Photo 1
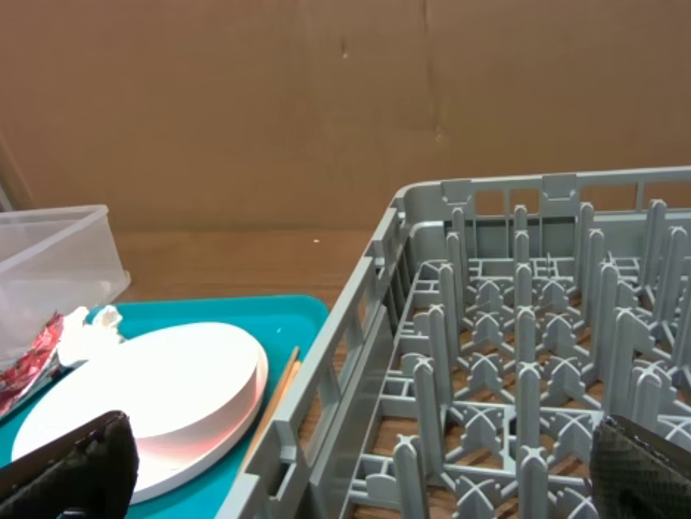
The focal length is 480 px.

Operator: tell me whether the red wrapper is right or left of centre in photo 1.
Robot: Left
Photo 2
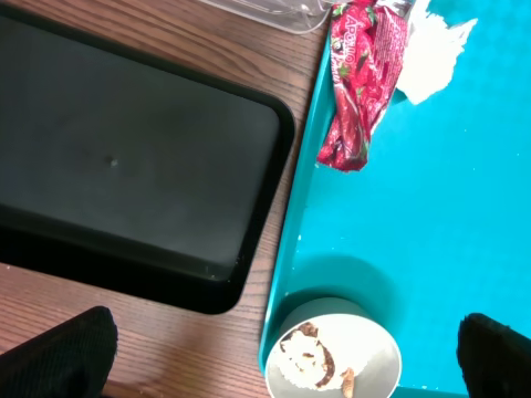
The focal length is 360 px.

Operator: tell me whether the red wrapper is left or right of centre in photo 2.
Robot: Right
